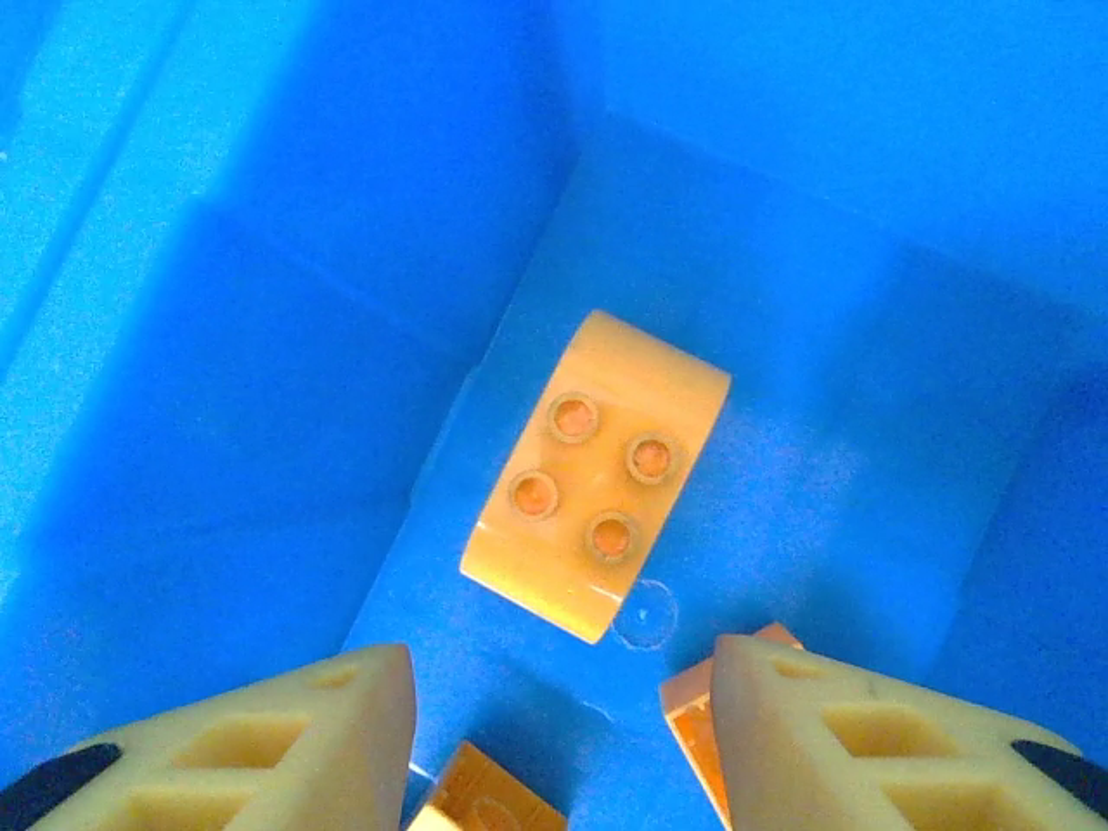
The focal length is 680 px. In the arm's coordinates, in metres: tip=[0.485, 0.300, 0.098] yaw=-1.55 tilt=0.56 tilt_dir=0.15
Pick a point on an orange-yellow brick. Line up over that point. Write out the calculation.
Orange-yellow brick: pixel (592, 499)
Where the gripper would land: (578, 623)
Error right in the image ≈ 0.003 m
Error up in the image ≈ 0.024 m
Image right, in the arm's axes = (cos(yaw), sin(yaw)) = (cos(-1.55), sin(-1.55)) = (0.021, -1.000)
Image up, in the arm's axes = (-sin(yaw), cos(yaw)) = (1.000, 0.021)
Move = error right * image right + error up * image up = 0.003 * (0.021, -1.000) + 0.024 * (1.000, 0.021) = (0.024, -0.002) m
Goal = tip + move = (0.485, 0.300) + (0.024, -0.002) = (0.509, 0.298) m
Length of the move = sqrt(0.024^2 + (-0.002)^2) = 0.024 m
Lined up before the move (within 0.02 m)? 0.024 >= 0.02, so no
